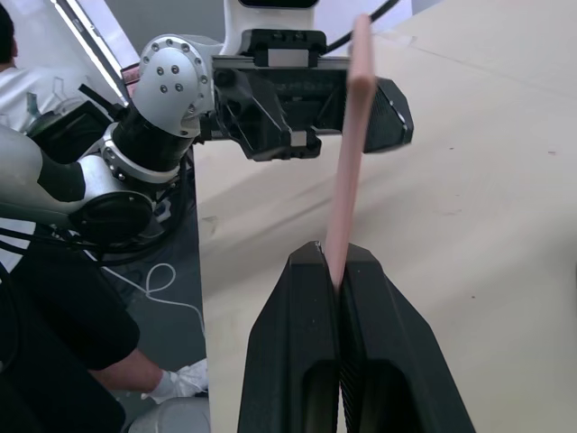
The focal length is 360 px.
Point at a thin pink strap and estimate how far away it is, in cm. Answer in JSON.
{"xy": [352, 144], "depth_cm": 6.1}
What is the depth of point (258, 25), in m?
0.18
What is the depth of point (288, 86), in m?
0.16
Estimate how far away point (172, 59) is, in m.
0.23
